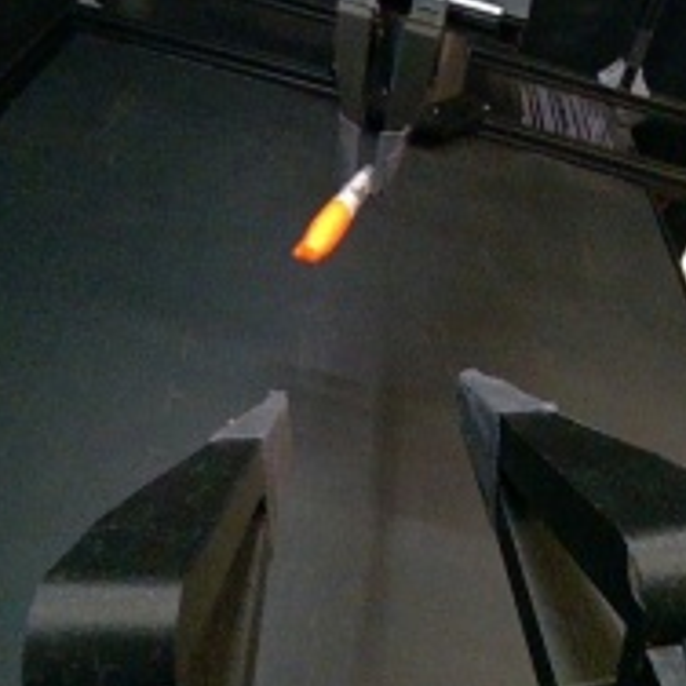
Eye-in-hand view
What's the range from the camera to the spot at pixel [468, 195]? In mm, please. 620
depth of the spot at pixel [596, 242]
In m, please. 0.608
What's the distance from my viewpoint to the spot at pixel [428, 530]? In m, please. 0.390
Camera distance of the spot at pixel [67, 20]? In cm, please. 68.5
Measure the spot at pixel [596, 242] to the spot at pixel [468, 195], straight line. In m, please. 0.143
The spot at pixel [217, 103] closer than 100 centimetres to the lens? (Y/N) Y
